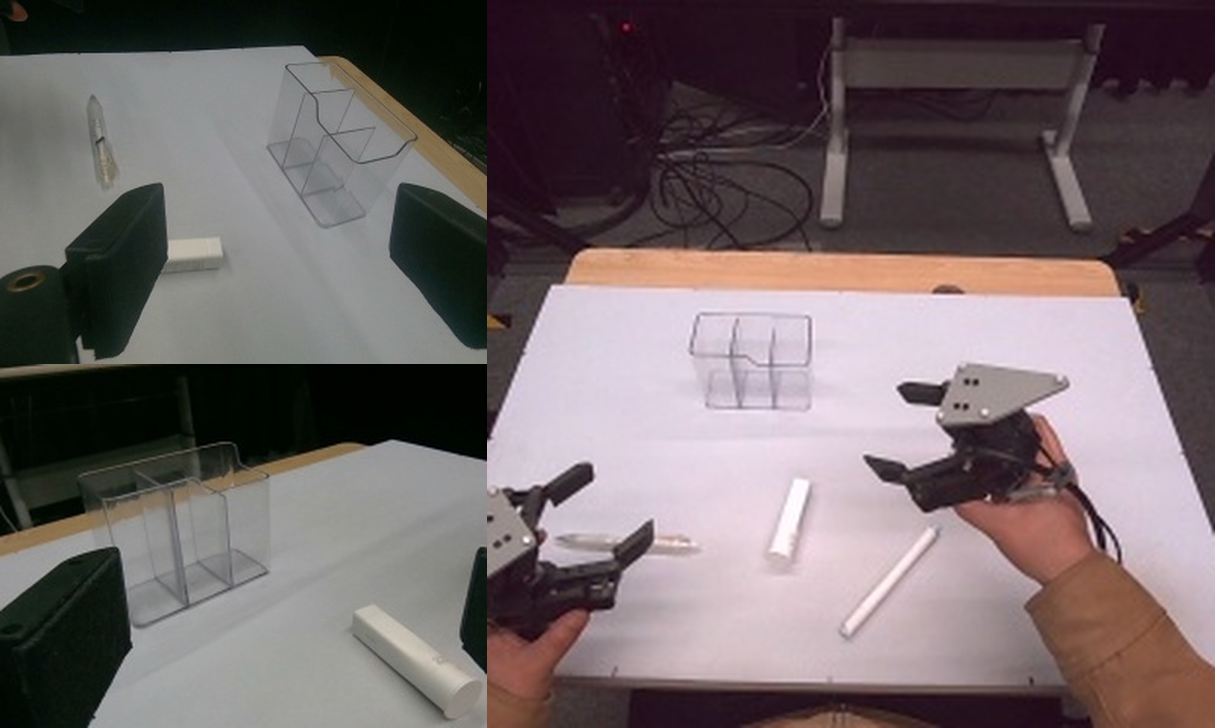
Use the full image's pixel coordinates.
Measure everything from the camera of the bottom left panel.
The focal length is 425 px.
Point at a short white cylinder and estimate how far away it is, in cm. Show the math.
Position in the image: (417, 658)
Edges: (360, 608), (471, 707)
Apparent size = √((471 − 360)² + (707 − 608)²) = 149 px
Actual size ≈ 9.1 cm
Distance from the camera = focal length × actual size / apparent size = 425 × 9.1 / 149 = 26.0 cm
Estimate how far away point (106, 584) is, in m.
0.09
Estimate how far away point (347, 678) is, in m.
0.27
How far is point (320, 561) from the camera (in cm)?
39.1
